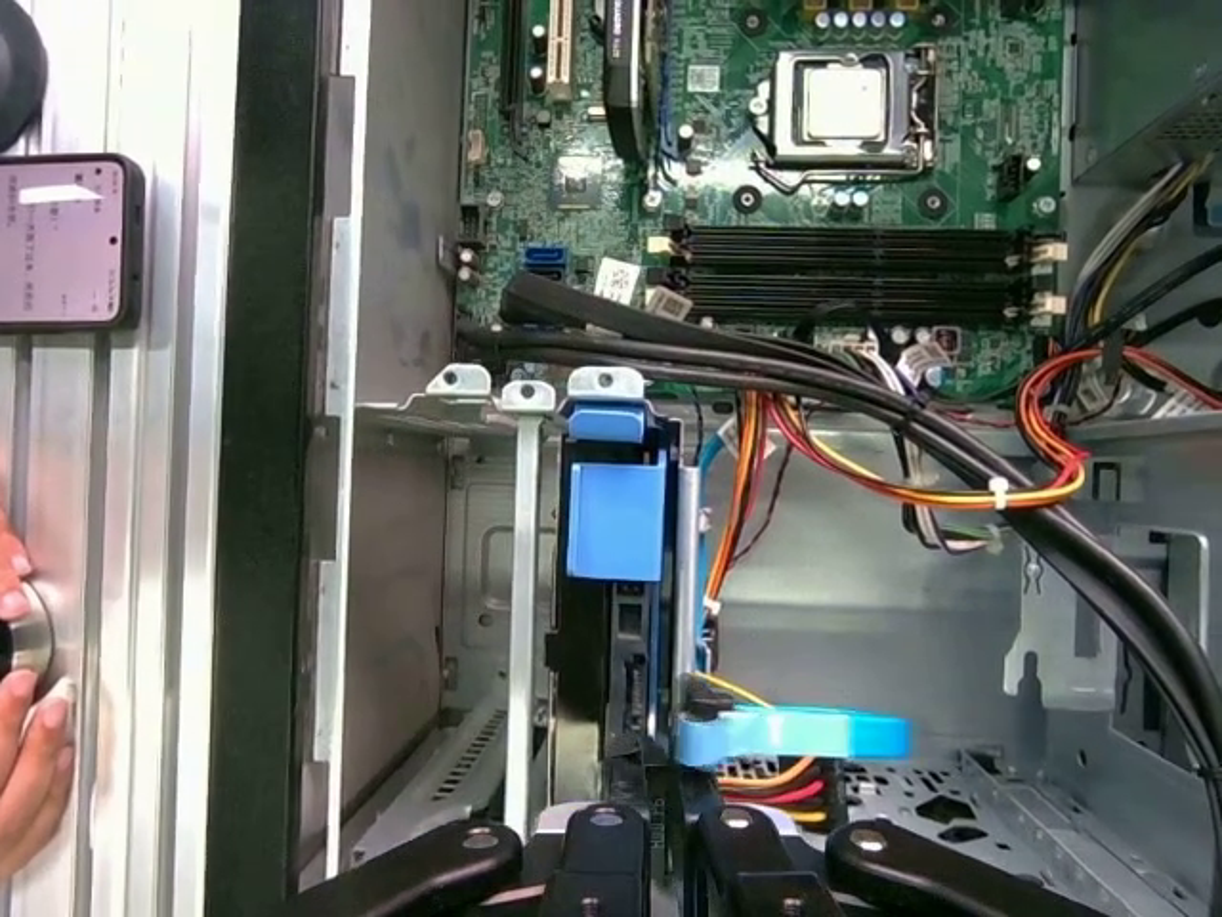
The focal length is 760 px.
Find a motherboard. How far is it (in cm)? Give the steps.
Location: (825, 170)
Opposite edges: (463, 194), (1061, 200)
Size in the image = sqrt((1061 - 463)^2 + (200 - 194)^2) = 598 px
Actual size ≈ 24.3 cm
Distance = focal length * actual size / size in the image = 760 * 24.3 / 598 = 30.9 cm
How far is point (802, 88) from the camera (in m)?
0.30
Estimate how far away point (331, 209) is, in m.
0.17
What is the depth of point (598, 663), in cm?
17.4
